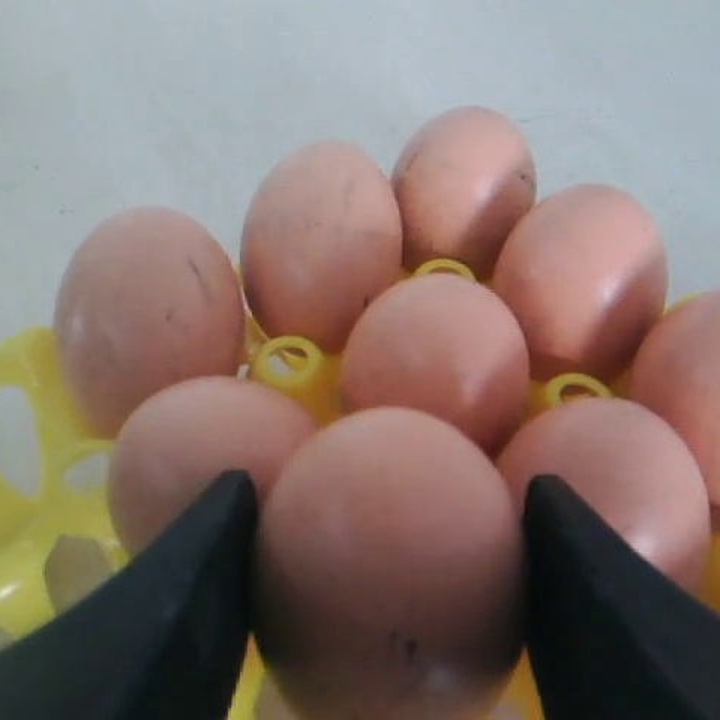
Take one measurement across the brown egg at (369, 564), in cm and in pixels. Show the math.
True span ≈ 3.6 cm
Edge pixels: (255, 564), (522, 564)
Span in the image = 522 - 255 = 267 px
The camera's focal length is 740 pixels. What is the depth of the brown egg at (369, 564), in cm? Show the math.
Distance = focal length * true span / span in the image = 740 * 3.6 / 267 = 10.0 cm
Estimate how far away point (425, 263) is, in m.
0.195
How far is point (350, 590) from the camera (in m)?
0.093
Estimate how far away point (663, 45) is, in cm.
35.6
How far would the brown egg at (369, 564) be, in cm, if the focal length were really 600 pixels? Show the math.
Distance = focal length * true span / span in the image = 600 * 3.6 / 267 = 8.1 cm
